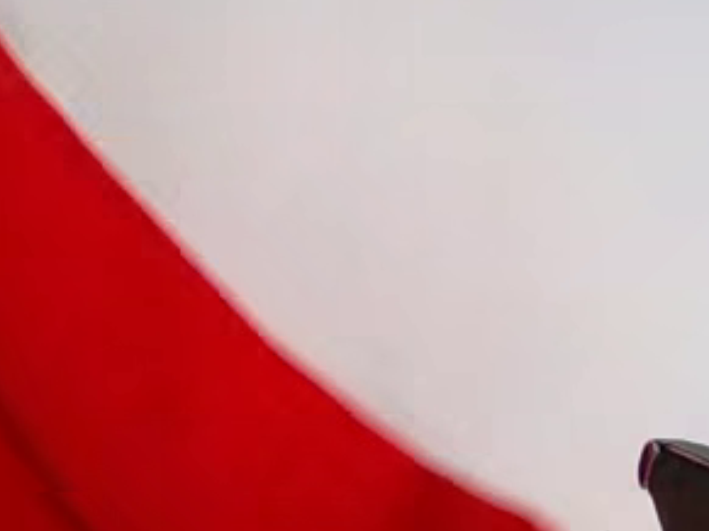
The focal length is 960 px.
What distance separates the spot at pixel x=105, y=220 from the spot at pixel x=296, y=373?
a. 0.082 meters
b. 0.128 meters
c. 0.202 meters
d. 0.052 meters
d
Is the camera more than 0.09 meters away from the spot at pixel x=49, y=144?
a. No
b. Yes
b
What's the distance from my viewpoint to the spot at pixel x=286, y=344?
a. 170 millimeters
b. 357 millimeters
a
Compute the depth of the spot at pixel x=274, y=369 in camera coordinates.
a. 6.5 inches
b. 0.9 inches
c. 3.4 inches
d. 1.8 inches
a
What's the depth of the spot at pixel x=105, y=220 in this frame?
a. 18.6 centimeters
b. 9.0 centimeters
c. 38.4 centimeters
a
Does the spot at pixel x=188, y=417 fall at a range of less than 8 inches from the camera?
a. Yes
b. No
a
